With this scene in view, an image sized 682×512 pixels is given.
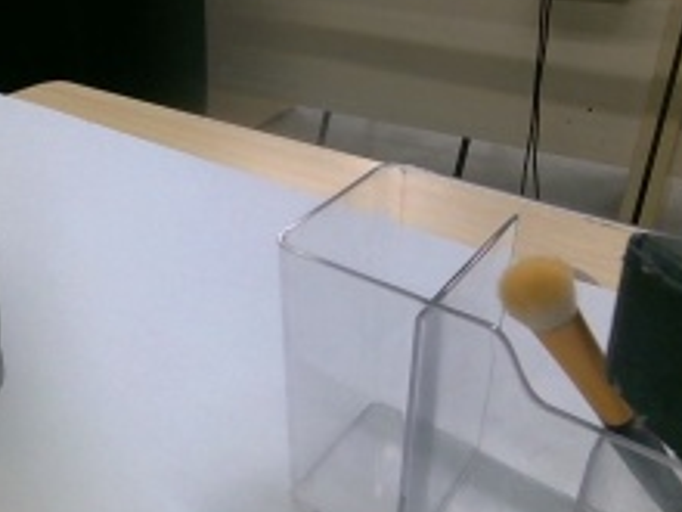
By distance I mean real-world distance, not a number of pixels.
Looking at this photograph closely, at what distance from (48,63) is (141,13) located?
0.316 metres

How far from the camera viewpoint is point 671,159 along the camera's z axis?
1402mm

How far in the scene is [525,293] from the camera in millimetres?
113

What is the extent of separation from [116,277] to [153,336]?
0.180 ft

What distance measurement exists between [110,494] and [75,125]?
1.183ft

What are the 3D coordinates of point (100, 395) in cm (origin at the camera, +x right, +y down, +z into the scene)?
(-9.6, 5.6, 26.3)

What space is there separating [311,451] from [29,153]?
0.357m

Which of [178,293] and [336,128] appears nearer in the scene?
[178,293]

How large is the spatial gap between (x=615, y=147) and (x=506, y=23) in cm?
33.2

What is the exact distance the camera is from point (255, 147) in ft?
1.716

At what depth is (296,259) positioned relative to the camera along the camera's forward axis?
17.3 centimetres

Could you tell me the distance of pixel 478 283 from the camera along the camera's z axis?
182 mm

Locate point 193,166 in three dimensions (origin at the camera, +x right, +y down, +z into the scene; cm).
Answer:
(-10.0, -6.1, 44.6)

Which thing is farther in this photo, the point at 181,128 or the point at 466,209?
the point at 181,128

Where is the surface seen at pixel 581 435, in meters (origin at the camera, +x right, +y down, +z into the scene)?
(0.048, 0.036, 0.146)

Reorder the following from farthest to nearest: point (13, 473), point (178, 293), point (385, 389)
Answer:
point (178, 293), point (13, 473), point (385, 389)

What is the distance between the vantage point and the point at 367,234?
20.8 centimetres

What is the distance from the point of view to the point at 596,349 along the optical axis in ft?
0.425

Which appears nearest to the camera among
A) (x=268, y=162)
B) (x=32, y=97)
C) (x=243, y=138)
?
(x=268, y=162)

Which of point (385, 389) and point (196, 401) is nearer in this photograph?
point (385, 389)

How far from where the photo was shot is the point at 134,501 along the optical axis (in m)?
0.222

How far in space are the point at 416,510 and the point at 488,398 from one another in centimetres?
5.2

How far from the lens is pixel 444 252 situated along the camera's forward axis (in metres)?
0.212
